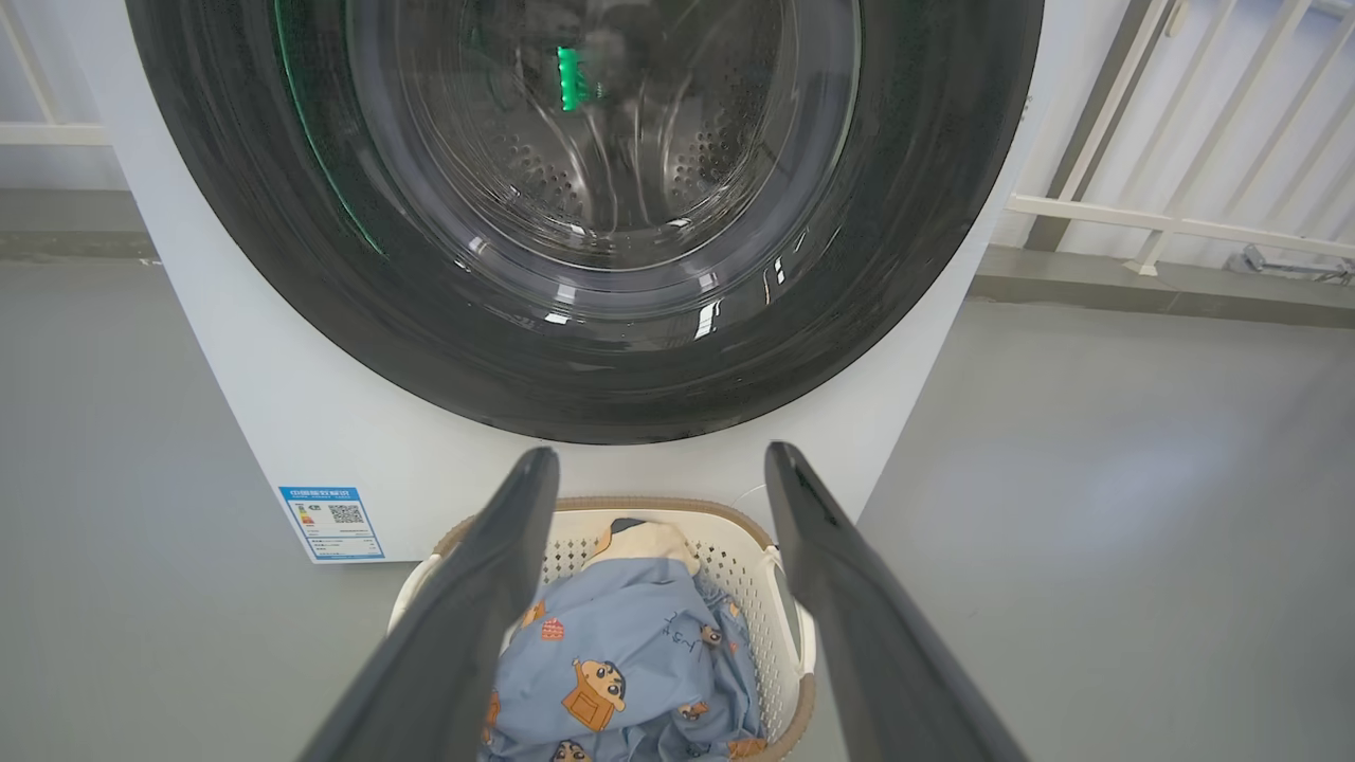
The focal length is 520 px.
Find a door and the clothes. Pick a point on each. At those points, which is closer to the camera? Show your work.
Door: at (900, 266), depth ≈ 34.3 cm
Clothes: at (635, 647), depth ≈ 38.8 cm
Compare the depths: 34.3 < 38.8
Closer: door
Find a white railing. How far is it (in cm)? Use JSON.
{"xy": [1186, 223], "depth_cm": 126.2}
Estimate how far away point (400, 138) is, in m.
0.311
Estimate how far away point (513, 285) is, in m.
0.367
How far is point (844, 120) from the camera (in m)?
0.314
